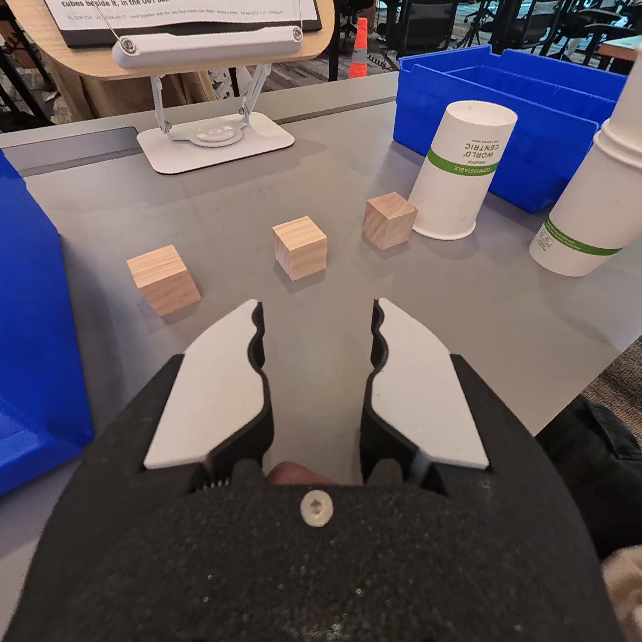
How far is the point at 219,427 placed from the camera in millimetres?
67

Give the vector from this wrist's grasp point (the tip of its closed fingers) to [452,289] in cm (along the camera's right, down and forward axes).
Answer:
(13.1, -2.2, 12.3)

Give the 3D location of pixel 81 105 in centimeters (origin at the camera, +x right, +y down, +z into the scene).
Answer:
(-102.0, -91.5, 114.5)

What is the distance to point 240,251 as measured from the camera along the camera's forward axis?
0.292 meters

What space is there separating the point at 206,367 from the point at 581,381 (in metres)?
0.275

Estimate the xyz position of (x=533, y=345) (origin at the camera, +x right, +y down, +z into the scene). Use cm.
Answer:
(18.2, 2.1, 23.0)

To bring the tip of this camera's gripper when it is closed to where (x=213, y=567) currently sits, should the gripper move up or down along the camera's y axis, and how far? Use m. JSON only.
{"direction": "down", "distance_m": 0.048}

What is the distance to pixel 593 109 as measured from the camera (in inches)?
15.26

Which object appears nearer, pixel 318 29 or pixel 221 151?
pixel 318 29

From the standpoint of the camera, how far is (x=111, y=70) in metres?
0.274

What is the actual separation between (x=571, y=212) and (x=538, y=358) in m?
0.140

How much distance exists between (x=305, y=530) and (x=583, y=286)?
357 millimetres

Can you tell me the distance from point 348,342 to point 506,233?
0.248m

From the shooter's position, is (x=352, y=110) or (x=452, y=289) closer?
(x=452, y=289)

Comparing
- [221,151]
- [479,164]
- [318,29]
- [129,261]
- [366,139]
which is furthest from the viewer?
[366,139]

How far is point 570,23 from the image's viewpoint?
2839 mm

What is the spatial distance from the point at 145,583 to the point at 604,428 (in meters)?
0.488

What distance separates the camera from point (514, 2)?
2420 mm

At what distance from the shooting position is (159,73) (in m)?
0.296

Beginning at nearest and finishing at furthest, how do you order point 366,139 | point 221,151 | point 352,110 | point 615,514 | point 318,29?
1. point 615,514
2. point 318,29
3. point 221,151
4. point 366,139
5. point 352,110

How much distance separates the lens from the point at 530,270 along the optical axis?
28.5cm

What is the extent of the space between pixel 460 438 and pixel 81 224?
1.388 ft

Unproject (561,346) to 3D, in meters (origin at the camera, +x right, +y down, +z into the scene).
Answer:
(0.206, 0.022, 0.230)

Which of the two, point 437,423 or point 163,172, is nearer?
point 437,423

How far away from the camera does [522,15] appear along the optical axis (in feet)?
9.173

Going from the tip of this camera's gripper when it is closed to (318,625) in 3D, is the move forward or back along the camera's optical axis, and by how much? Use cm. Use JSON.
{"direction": "back", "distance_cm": 10.6}

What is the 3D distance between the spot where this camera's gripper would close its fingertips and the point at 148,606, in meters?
0.119
